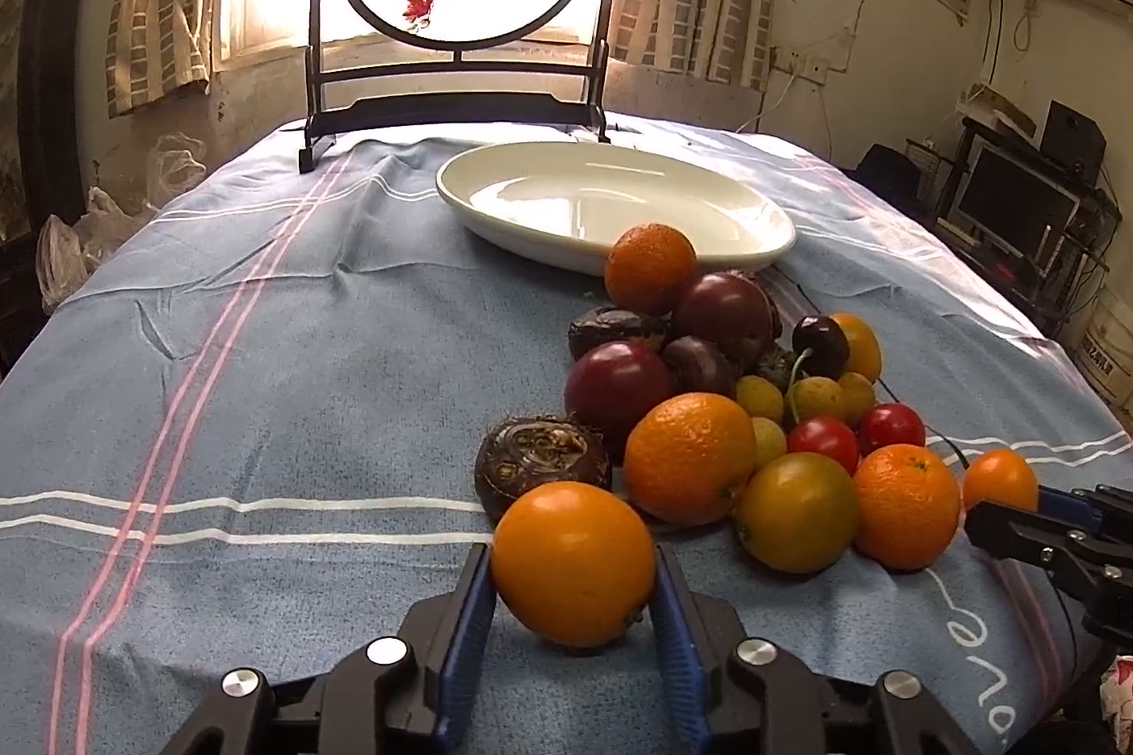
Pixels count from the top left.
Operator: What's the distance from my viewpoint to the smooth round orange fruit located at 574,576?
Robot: Depth: 0.099 meters.
